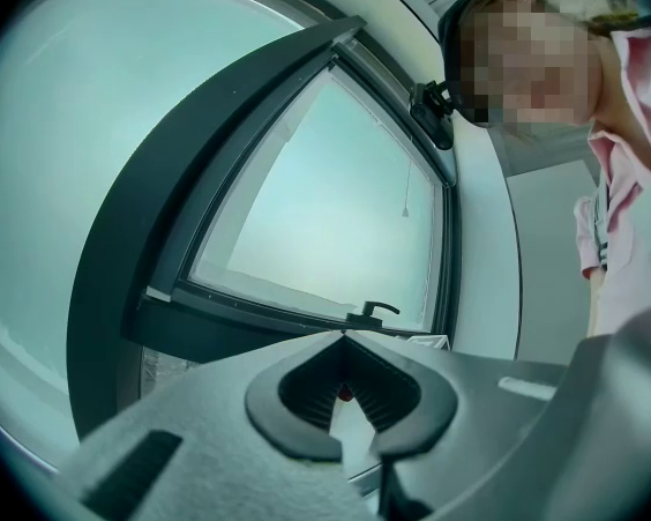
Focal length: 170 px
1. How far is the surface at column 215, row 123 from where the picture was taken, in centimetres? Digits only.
17.7
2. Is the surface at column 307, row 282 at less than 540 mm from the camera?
Yes.
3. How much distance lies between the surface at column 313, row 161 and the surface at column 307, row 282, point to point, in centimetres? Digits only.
29.3
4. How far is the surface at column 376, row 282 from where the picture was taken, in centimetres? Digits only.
49.7
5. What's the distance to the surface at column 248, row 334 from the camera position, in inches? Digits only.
9.6
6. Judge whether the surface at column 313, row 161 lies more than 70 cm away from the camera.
No.
